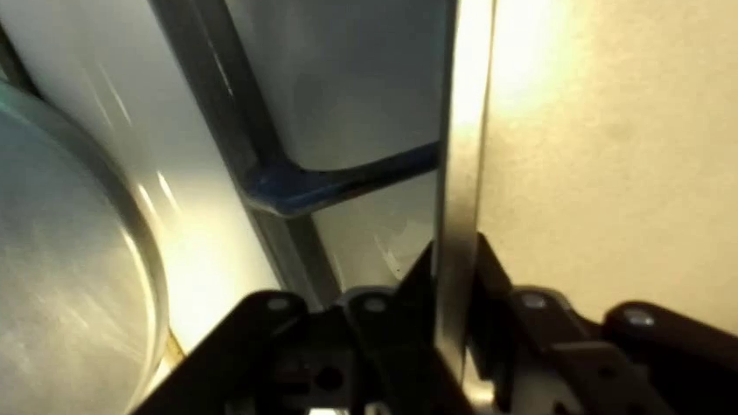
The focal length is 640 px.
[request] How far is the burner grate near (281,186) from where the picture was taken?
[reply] roughly 19.8 cm
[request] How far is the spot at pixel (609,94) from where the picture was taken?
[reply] roughly 16.6 cm
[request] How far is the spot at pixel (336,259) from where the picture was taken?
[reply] roughly 23.6 cm
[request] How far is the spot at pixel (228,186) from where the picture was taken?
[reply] roughly 20.6 cm
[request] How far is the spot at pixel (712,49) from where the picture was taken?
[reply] roughly 16.5 cm
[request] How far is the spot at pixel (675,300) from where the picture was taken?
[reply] roughly 19.3 cm
